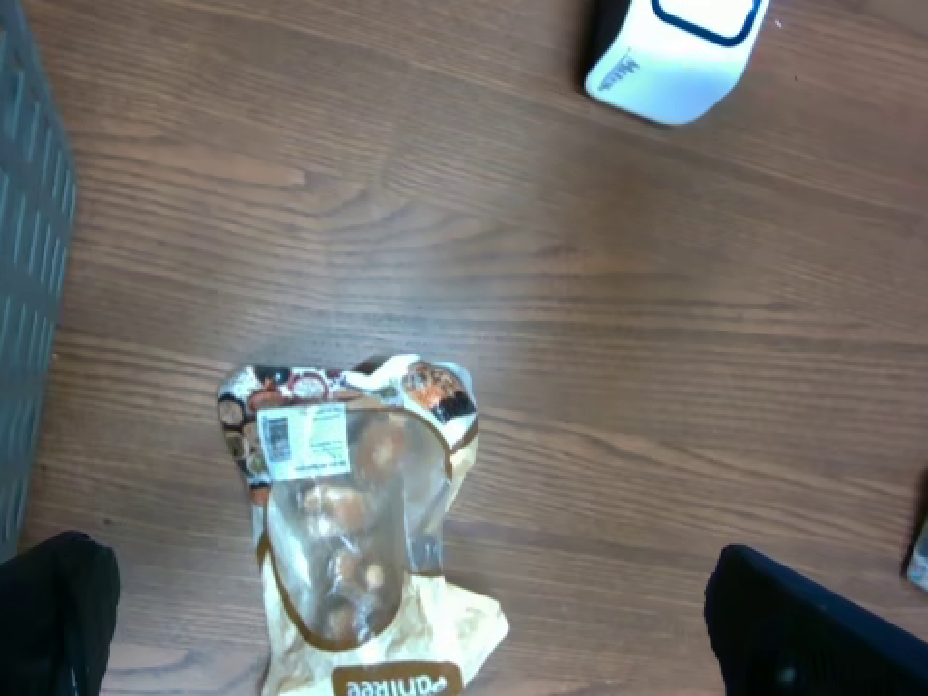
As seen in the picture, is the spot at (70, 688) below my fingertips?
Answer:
Yes.
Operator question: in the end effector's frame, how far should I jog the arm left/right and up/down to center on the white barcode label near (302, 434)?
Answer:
Left by 57 mm and down by 119 mm.
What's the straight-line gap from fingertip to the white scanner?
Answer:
Roughly 396 mm.
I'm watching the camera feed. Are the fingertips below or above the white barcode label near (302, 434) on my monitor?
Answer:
Below.
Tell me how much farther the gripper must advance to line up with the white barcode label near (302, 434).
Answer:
Roughly 216 mm.
